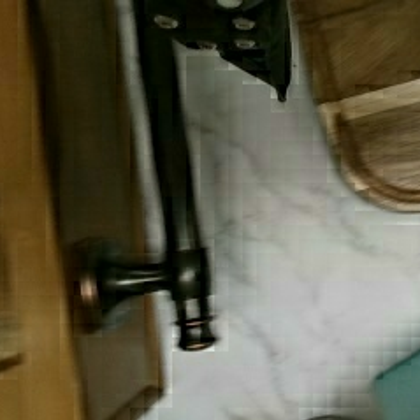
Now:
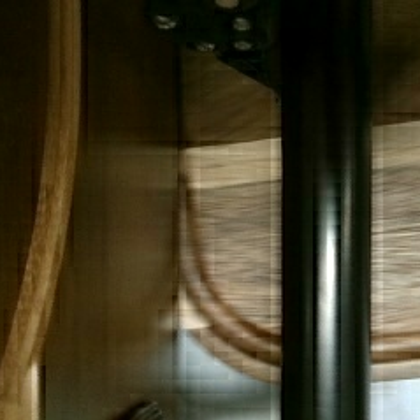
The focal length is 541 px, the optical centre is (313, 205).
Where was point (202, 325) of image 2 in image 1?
[366, 188]
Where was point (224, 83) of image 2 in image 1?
[358, 65]
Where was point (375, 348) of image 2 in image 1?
out of view
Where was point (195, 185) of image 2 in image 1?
[351, 119]
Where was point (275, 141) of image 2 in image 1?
[388, 90]
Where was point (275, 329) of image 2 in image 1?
[403, 187]
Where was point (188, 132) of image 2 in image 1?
[344, 93]
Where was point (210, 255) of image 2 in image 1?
[364, 154]
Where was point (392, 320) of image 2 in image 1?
out of view
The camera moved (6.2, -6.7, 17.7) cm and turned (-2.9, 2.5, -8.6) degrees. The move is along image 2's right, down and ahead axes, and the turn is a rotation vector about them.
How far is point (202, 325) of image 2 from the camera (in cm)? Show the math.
In image 1: (366, 188)
Lens distortion: small
Without the rotation = (366, 188) rotated by (2.9, -2.5, 8.6) degrees = (346, 167)
Shift in y = 167 − 325 = -158 px
Pixels from centre = 167 − 205 = -38 px
Depth = (focal length × move down − pixels from centre × move ahead) ÷ shift = (541 × (-6.7) − (-38) × 17.7) ÷ (-158) = (-3624.7 − (-672.6)) ÷ (-158) = -2952.1 ÷ (-158) = 18.7 cm
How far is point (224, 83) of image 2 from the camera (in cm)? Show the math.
In image 1: (358, 65)
Lens distortion: small
Without the rotation = (358, 65) rotated by (2.9, -2.5, 8.6) degrees = (358, 43)
Shift in x = 358 − 224 = 134 px
Pixels from centre = 358 − 313 = 45 px
Depth = (focal length × move right − pixels from centre × move ahead) ÷ shift = (541 × 6.2 − 45 × 17.7) ÷ 134 = (3354.2 − 796.5) ÷ 134 = 2557.7 ÷ 134 = 19.1 cm
